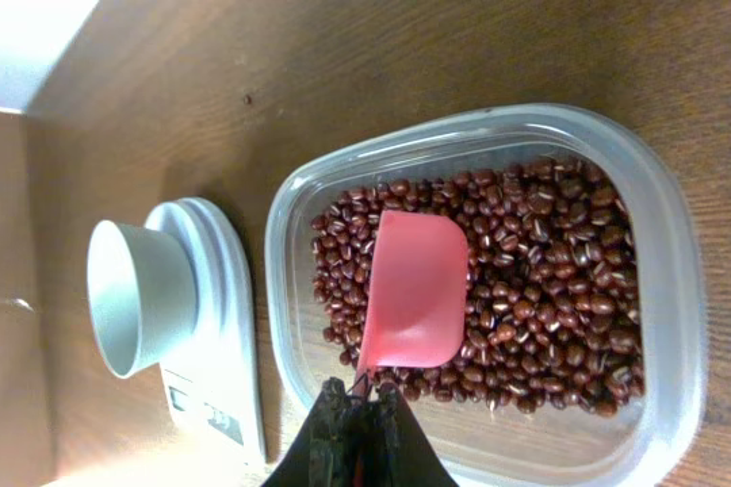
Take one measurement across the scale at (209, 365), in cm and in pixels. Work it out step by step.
Real span: about 20.2 cm
Edges: (191, 197), (217, 434)
Span in the image = sqrt((217 - 191)^2 + (434 - 197)^2) = 238 px
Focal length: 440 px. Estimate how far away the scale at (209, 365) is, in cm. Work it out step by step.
Distance = focal length * real span / span in the image = 440 * 20.2 / 238 = 37.3 cm
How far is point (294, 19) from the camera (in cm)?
30.1
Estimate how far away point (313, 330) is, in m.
0.209
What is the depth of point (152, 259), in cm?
31.2
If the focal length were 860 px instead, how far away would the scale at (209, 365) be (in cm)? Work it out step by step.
Distance = focal length * real span / span in the image = 860 * 20.2 / 238 = 73.0 cm
